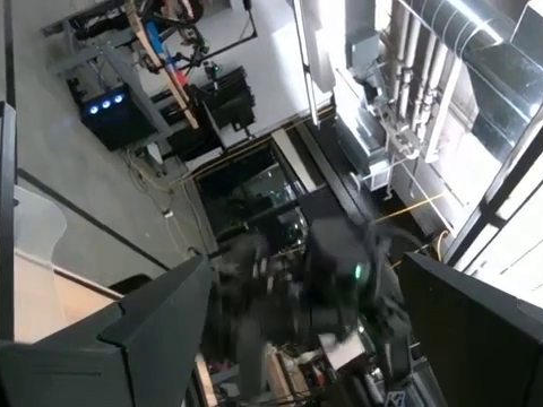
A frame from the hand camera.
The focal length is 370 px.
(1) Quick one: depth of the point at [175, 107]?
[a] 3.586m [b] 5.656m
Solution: [a]
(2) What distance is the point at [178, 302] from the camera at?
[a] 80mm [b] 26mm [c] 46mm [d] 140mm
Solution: [a]
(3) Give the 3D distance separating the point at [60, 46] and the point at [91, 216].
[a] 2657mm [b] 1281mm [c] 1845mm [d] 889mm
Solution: [c]
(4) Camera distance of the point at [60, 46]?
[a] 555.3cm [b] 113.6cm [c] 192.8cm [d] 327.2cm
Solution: [d]
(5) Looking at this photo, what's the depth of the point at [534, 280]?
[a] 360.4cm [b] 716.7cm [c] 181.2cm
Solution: [a]
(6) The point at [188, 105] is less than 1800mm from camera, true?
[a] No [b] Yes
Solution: [a]
